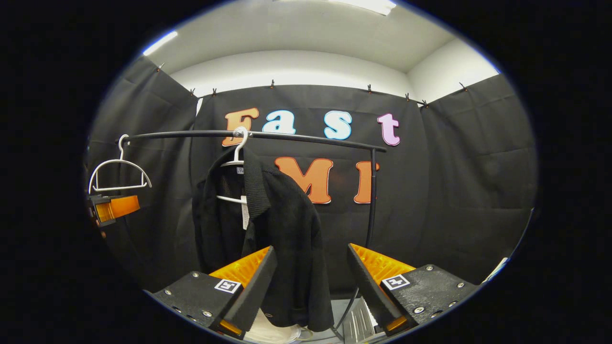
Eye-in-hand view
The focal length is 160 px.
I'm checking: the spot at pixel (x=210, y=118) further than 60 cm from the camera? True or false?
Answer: True
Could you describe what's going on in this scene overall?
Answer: A fisheye view shows a dark garment on a white hanger on a black clothes rail, with another white hanger left empty at the side. Black curtains line the walls, and large colourful letters are fixed to the back one. Two gripper jaws with orange parts reach in from the bottom.
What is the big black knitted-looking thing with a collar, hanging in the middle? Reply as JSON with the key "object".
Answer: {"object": "jacket or cardigan"}
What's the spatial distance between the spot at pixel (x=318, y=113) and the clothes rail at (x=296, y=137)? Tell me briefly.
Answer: Just about 80.3 cm.
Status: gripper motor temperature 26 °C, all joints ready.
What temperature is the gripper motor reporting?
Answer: 26 °C
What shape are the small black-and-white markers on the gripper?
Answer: Square
